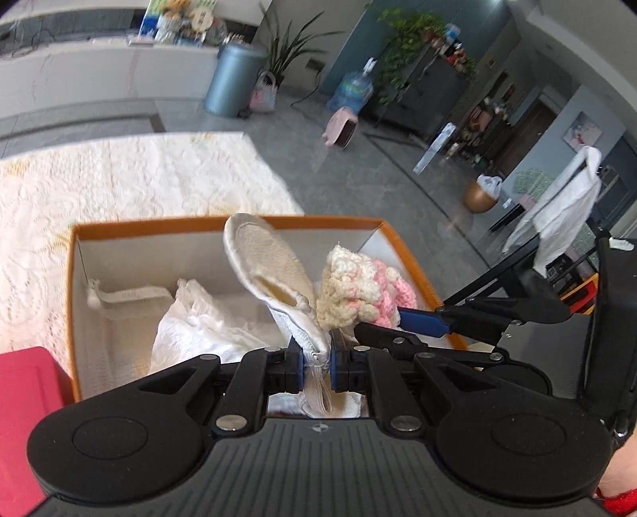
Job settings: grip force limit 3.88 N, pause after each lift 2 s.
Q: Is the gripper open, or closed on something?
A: The gripper is closed on a piece of cream-coloured fabric.
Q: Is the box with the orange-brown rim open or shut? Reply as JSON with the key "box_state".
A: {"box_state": "open"}
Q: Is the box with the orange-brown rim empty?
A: No, it has items in it.
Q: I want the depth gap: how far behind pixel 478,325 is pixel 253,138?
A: 1.17 metres.
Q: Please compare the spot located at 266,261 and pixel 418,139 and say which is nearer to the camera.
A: The spot located at 266,261.
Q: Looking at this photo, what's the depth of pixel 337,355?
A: 0.10 metres.
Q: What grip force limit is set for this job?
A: The grip force limit is set to 3.88 N.
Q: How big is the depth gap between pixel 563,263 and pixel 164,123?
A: 1.09 metres.
